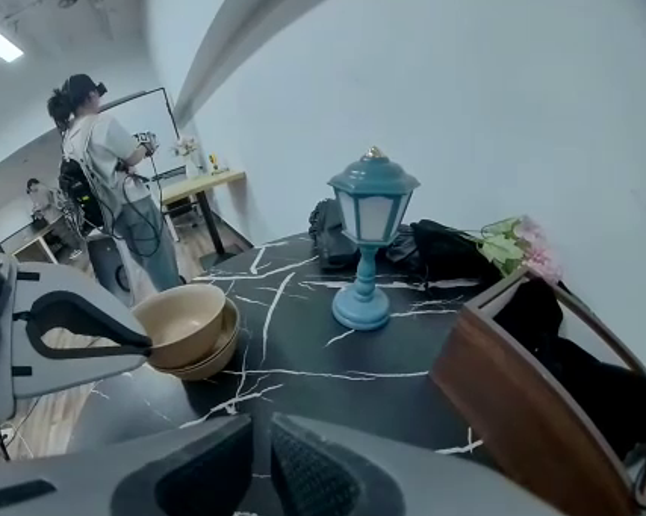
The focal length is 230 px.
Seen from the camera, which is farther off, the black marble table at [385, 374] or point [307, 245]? Point [307, 245]
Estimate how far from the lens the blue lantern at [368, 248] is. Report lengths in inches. 9.8 in
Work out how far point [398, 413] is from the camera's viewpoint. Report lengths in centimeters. 18.2 cm
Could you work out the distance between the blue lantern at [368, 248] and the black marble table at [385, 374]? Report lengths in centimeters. 13.1 cm
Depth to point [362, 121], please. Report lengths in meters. 0.636 m
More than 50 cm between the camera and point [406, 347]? Nope
